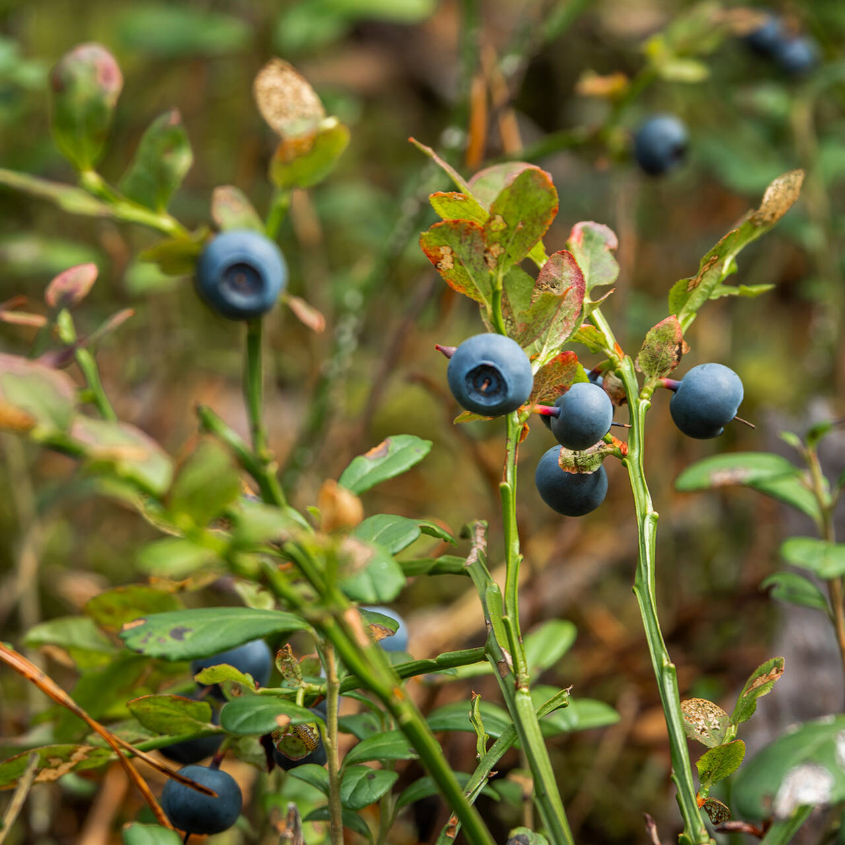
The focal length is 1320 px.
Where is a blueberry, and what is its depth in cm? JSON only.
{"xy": [241, 274], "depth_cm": 13.6}
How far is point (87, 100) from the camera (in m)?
0.135
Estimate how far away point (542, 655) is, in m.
0.170
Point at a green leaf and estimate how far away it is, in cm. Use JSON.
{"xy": [204, 631], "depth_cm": 11.7}
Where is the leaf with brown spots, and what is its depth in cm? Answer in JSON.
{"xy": [459, 257], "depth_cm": 11.8}
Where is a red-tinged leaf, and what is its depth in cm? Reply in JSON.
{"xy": [519, 218], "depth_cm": 11.6}
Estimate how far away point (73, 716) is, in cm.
15.2
